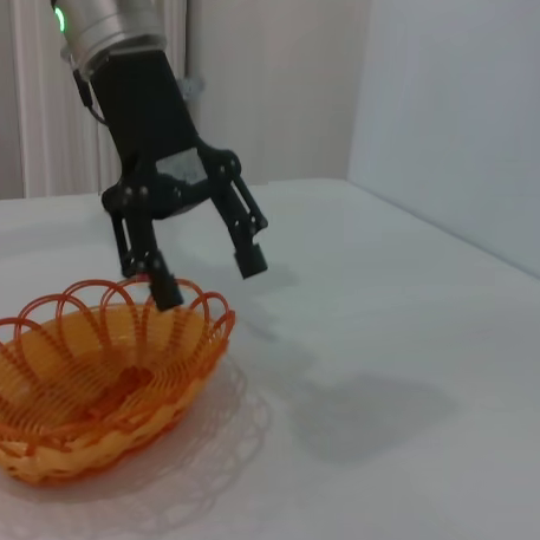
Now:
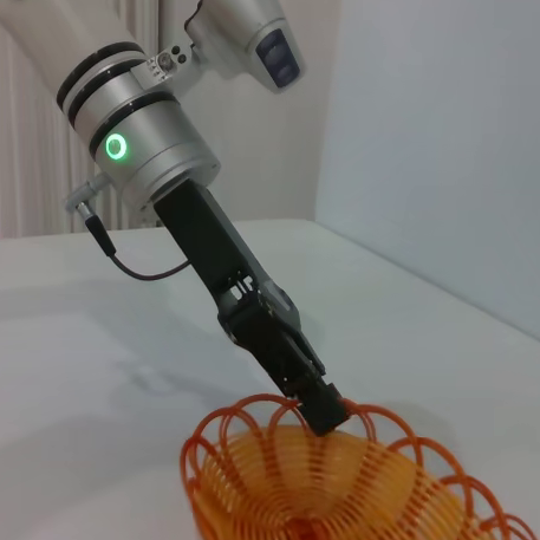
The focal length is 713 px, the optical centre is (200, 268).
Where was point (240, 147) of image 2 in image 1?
[268, 107]
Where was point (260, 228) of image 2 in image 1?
[289, 186]
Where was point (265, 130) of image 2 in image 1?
[294, 89]
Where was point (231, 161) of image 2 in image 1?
[258, 122]
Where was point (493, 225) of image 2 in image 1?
[529, 178]
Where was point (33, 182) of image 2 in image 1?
[60, 145]
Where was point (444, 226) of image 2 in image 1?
[479, 180]
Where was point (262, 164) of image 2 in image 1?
[291, 125]
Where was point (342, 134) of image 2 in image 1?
[374, 89]
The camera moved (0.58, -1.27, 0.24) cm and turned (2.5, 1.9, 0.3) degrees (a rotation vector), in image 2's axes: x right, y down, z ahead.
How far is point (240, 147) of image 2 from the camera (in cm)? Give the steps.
Same point in image 1: (268, 107)
Lens distortion: small
Without the rotation = (268, 107) rotated by (-2.5, -1.9, -0.3) degrees = (243, 139)
Parallax in y = 139 - 147 = -8 px, too small to triangulate
Depth ≈ 132.3 cm
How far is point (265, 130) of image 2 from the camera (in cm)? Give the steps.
Same point in image 1: (294, 89)
Lens distortion: small
Without the rotation = (294, 89) rotated by (-2.5, -1.9, -0.3) degrees = (268, 122)
Parallax in y = 122 - 130 = -8 px, too small to triangulate
Depth ≈ 121.8 cm
